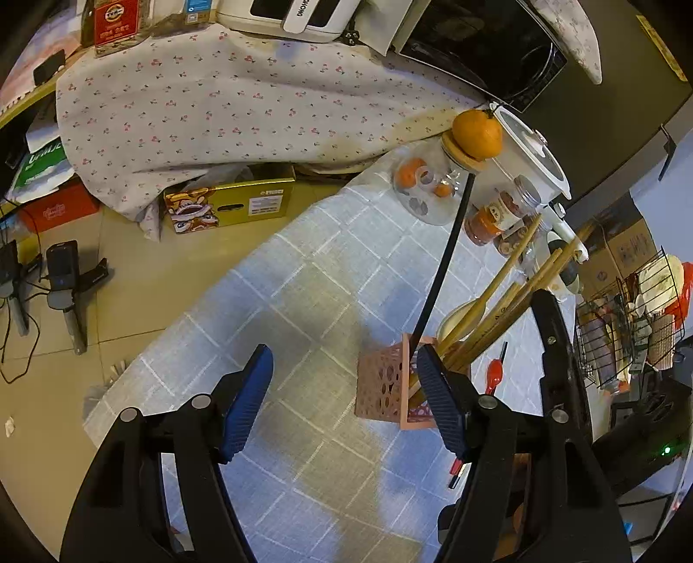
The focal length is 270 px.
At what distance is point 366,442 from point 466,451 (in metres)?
0.23

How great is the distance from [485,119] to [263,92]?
36.2cm

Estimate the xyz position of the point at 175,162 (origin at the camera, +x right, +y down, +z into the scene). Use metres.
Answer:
(-0.321, -0.226, 0.388)

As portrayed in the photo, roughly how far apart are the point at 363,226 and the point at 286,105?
0.938ft

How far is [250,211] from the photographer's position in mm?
557

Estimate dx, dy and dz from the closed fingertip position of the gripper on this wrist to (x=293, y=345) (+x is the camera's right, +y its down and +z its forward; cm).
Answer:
(-5.6, 3.1, 14.3)

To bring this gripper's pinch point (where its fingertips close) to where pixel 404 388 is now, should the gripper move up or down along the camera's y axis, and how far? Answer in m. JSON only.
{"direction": "down", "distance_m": 0.046}

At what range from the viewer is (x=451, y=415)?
78 mm

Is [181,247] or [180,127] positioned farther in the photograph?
[181,247]

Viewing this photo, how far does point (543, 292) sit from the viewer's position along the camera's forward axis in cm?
15.0

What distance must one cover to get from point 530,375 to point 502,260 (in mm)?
231

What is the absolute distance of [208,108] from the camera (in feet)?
1.10

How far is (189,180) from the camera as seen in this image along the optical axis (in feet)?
1.42

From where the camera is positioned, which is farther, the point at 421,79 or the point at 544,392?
the point at 421,79

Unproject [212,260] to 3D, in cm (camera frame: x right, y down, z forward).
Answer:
(-29.4, -5.1, 53.2)

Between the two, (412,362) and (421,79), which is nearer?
(412,362)

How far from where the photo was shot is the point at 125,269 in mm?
445

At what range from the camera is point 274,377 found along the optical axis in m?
0.25

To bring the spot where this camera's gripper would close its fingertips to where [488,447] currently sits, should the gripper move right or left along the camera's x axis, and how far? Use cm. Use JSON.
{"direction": "right", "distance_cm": 4.0}

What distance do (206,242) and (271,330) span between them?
384mm

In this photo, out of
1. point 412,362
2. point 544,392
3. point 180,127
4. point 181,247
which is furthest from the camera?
point 181,247

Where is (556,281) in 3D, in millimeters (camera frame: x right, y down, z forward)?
(421, -4, 413)

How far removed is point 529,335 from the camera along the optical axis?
0.41 m

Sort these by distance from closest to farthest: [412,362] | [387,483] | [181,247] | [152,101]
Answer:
[412,362] < [387,483] < [152,101] < [181,247]

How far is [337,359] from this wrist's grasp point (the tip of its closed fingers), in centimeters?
16.1

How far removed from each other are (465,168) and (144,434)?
1.386 feet

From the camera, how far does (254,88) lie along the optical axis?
347mm
